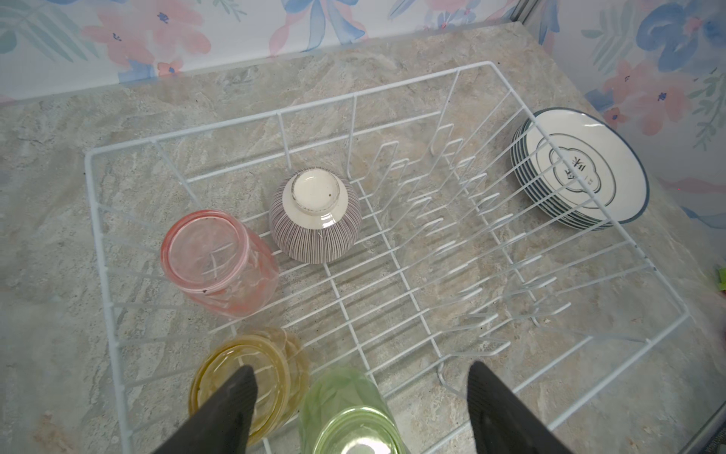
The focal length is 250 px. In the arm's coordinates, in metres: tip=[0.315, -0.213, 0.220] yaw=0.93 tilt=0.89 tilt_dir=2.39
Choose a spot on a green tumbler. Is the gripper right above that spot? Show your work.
Green tumbler: pixel (346, 418)
Going straight down, the gripper lands at: (331, 364)
Error right in the image ≈ 0.006 m
Error up in the image ≈ -0.028 m
Image right, in the arm's axes = (cos(yaw), sin(yaw)) = (cos(0.93), sin(0.93)) = (0.598, 0.802)
Image up, in the arm's axes = (-sin(yaw), cos(yaw)) = (-0.802, 0.598)
Move = error right × image right + error up × image up = 0.006 × (0.598, 0.802) + (-0.028) × (-0.802, 0.598) = (0.026, -0.012) m
Target = tip + move = (0.315, -0.213) + (0.026, -0.012) = (0.341, -0.225) m
Distance to move = √(0.026² + (-0.012)²) = 0.029 m
Lined up (within 0.02 m)? 0.029 ≥ 0.02, so no
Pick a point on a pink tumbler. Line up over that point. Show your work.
Pink tumbler: pixel (217, 260)
Going straight down, the gripper lands at: (331, 364)
Error right in the image ≈ -0.095 m
Error up in the image ≈ 0.072 m
Image right, in the arm's axes = (cos(yaw), sin(yaw)) = (cos(0.93), sin(0.93)) = (0.598, 0.802)
Image up, in the arm's axes = (-sin(yaw), cos(yaw)) = (-0.802, 0.598)
Move = error right × image right + error up × image up = -0.095 × (0.598, 0.802) + 0.072 × (-0.802, 0.598) = (-0.115, -0.033) m
Target = tip + move = (0.315, -0.213) + (-0.115, -0.033) = (0.200, -0.246) m
Distance to move = √((-0.115)² + (-0.033)²) = 0.120 m
Lined up before moving (within 0.02 m)? 0.120 ≥ 0.02, so no
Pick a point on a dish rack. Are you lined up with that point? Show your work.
Dish rack: pixel (465, 279)
Going straight down, the gripper lands at: (331, 364)
Error right in the image ≈ 0.176 m
Error up in the image ≈ 0.093 m
Image right, in the arm's axes = (cos(yaw), sin(yaw)) = (cos(0.93), sin(0.93)) = (0.598, 0.802)
Image up, in the arm's axes = (-sin(yaw), cos(yaw)) = (-0.802, 0.598)
Move = error right × image right + error up × image up = 0.176 × (0.598, 0.802) + 0.093 × (-0.802, 0.598) = (0.031, 0.197) m
Target = tip + move = (0.315, -0.213) + (0.031, 0.197) = (0.346, -0.016) m
Distance to move = √(0.031² + 0.197²) = 0.199 m
Lined up (within 0.02 m)? 0.199 ≥ 0.02, so no
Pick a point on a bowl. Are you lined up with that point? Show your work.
Bowl: pixel (316, 220)
Going straight down, the gripper lands at: (331, 364)
Error right in the image ≈ -0.022 m
Error up in the image ≈ 0.127 m
Image right, in the arm's axes = (cos(yaw), sin(yaw)) = (cos(0.93), sin(0.93)) = (0.598, 0.802)
Image up, in the arm's axes = (-sin(yaw), cos(yaw)) = (-0.802, 0.598)
Move = error right × image right + error up × image up = -0.022 × (0.598, 0.802) + 0.127 × (-0.802, 0.598) = (-0.115, 0.058) m
Target = tip + move = (0.315, -0.213) + (-0.115, 0.058) = (0.200, -0.155) m
Distance to move = √((-0.115)² + 0.058²) = 0.129 m
Lined up (within 0.02 m)? 0.129 ≥ 0.02, so no
